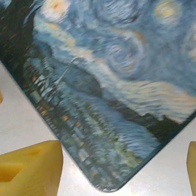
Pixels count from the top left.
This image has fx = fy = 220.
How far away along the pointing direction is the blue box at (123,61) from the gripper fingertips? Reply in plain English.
Moving straight along its axis, the tool tip reaches the level of the blue box at (123,61) after 0.050 meters.
